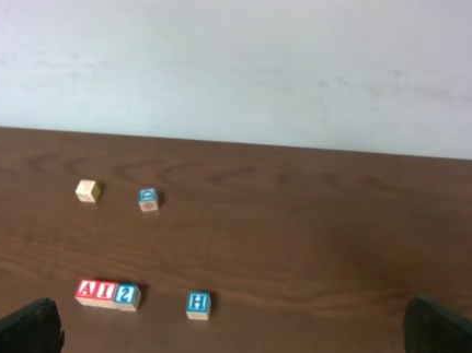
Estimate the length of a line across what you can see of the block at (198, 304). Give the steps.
Physical span ≈ 4.0 cm
Opposite edges: (198, 291), (198, 319)
Span in pixels = 319 - 291 = 28 px
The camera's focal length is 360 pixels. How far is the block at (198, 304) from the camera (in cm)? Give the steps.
Depth = focal length · physical span / span in pixels = 360 · 4.0 / 28 = 51.4 cm
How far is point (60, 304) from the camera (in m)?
0.55
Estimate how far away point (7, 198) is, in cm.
69.1
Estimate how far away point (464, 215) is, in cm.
61.6
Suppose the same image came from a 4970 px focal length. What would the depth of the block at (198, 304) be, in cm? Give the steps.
Depth = focal length · physical span / span in pixels = 4970 · 4.0 / 28 = 710.0 cm
